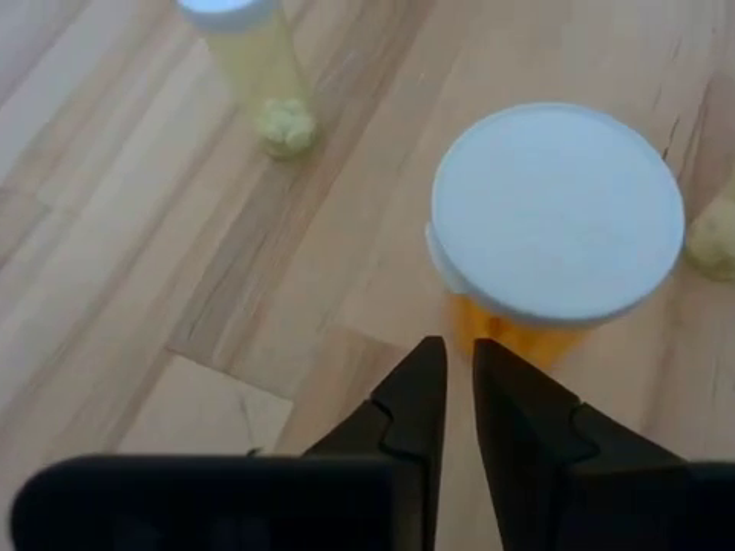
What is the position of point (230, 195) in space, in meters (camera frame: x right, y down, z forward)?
(-0.047, -0.028, 0.178)

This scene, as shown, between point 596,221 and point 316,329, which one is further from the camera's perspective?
point 316,329

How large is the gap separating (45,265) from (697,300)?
211 millimetres

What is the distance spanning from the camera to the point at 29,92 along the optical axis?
21.0cm

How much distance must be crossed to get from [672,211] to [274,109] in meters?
0.124

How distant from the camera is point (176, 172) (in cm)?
18.5

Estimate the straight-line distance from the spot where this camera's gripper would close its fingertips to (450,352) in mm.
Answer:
38

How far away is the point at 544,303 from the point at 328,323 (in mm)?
86

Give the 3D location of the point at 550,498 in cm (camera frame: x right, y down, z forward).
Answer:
(2.3, 2.9, 6.1)

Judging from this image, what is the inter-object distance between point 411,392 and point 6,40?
244mm

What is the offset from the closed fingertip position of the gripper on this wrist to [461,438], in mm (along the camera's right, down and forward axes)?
(5, 25, 28)

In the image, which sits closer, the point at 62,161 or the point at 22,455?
the point at 22,455

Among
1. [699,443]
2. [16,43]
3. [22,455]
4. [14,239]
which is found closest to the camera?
[699,443]

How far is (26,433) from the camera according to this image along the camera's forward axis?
0.507ft

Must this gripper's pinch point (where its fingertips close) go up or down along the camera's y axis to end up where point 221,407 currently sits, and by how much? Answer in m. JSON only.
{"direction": "down", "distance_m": 0.019}

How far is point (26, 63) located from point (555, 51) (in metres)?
0.212

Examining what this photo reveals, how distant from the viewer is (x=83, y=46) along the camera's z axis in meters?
0.217

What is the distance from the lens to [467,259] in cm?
8.4

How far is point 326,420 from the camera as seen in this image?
143mm

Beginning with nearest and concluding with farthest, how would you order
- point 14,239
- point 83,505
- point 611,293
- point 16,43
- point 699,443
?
point 83,505, point 611,293, point 699,443, point 14,239, point 16,43

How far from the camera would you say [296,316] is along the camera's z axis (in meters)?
0.157

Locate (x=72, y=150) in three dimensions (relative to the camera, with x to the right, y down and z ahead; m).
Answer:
(-0.108, -0.046, 0.195)

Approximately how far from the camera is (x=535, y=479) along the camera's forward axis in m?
0.065

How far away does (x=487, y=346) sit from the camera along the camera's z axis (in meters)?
0.097

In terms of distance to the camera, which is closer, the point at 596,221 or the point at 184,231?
the point at 596,221

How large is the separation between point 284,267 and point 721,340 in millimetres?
136

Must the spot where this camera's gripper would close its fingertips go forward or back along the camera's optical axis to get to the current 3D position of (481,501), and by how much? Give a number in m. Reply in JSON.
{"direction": "forward", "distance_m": 0.021}
